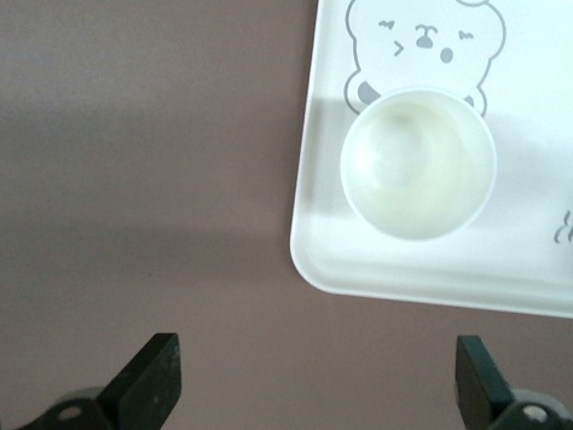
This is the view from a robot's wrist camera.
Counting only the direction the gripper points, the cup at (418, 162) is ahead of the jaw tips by 6.0 inches.
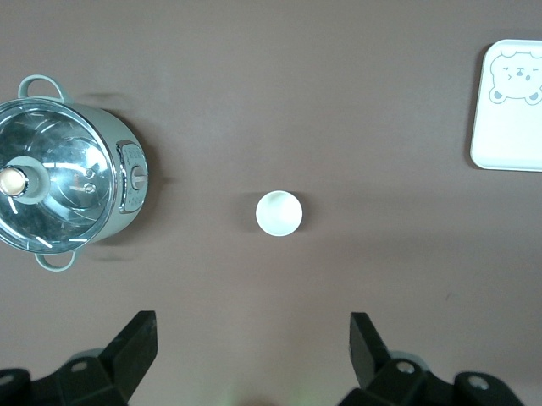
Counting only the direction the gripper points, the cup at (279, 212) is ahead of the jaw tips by 15.1 inches.
